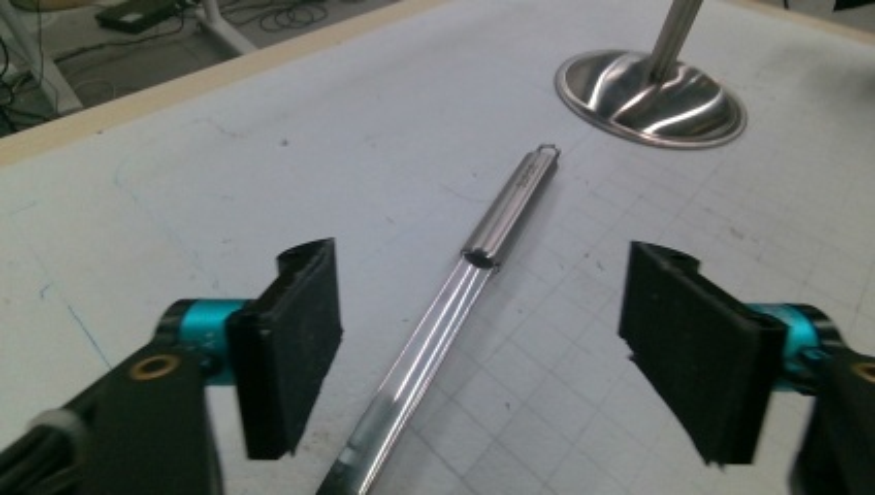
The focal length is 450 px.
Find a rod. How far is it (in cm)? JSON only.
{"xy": [455, 300], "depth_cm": 21.8}
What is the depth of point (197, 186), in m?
0.262
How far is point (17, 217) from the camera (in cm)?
23.9
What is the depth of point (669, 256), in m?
0.095
